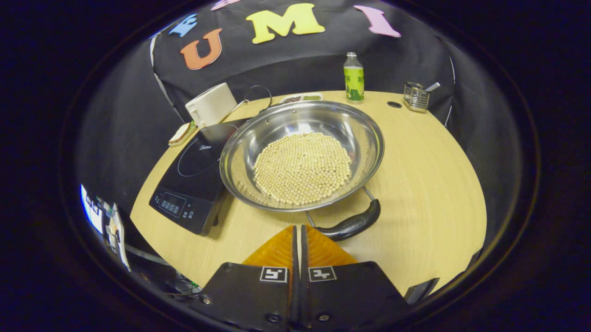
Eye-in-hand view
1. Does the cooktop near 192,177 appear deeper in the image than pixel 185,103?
Nope
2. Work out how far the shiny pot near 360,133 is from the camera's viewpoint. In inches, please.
The camera is 9.2in from the shiny pot near 360,133.
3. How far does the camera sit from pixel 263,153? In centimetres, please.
Depth: 28.9cm.
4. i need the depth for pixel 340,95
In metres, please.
Looks like 0.508m.
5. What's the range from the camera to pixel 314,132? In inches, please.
Approximately 11.7in.
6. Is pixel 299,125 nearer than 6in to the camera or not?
Nope
